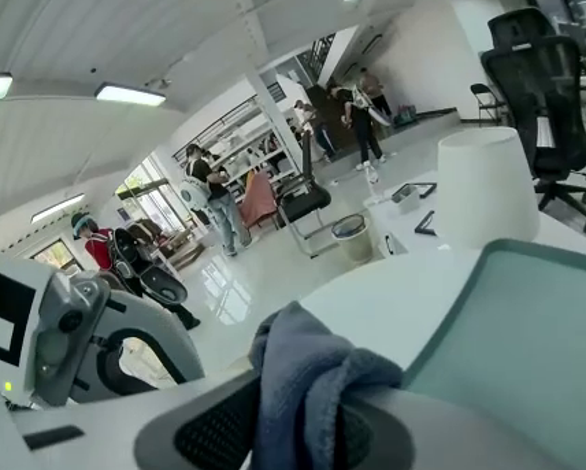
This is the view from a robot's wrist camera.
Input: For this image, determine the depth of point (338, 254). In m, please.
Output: 1.697 m.
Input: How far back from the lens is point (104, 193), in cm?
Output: 378.6 cm.
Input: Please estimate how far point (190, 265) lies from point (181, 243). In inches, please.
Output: 32.1 in.
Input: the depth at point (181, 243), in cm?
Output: 434.4 cm.
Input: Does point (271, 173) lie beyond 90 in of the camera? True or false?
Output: True.
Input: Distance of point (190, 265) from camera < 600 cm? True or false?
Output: True.
